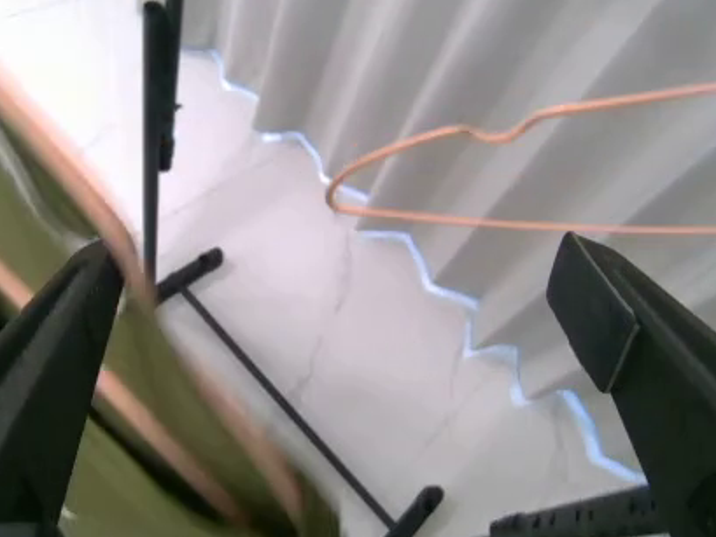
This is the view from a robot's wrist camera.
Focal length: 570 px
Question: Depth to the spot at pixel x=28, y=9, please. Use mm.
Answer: ~1552 millimeters

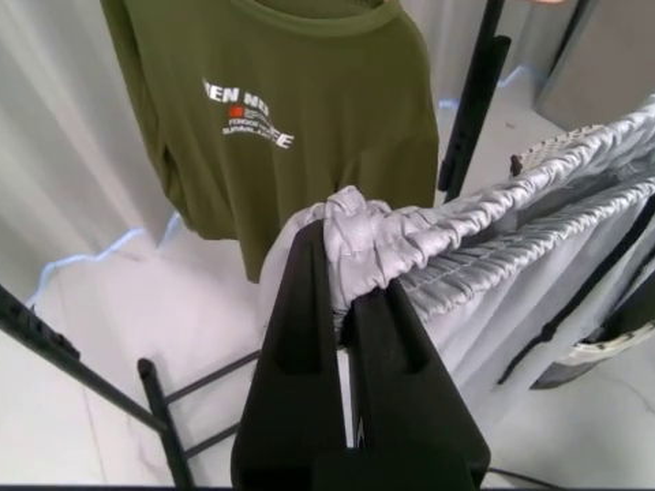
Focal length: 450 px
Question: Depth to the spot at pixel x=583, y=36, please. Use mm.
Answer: ~1472 millimeters

